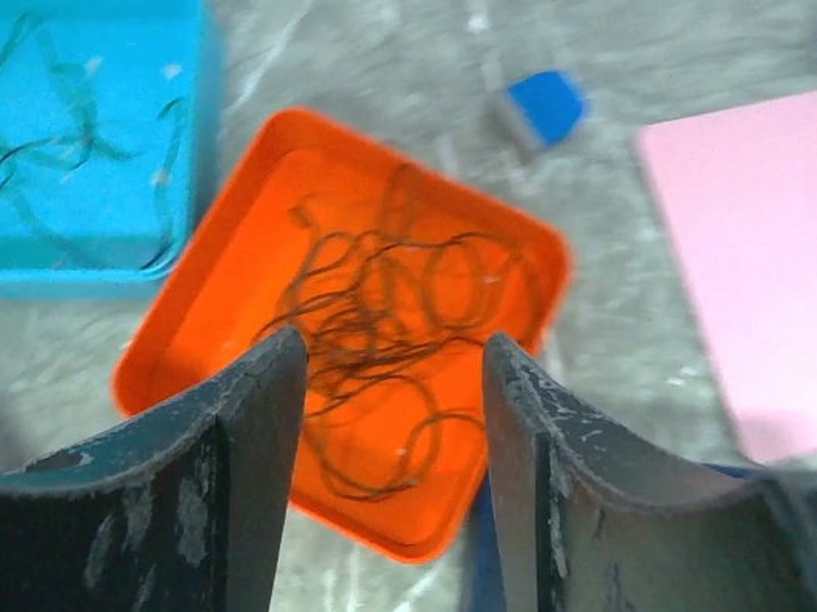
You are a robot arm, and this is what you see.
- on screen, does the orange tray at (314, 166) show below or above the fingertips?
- Above.
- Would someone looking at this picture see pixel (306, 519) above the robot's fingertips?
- No.
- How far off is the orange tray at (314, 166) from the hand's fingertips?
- 27.8 centimetres.
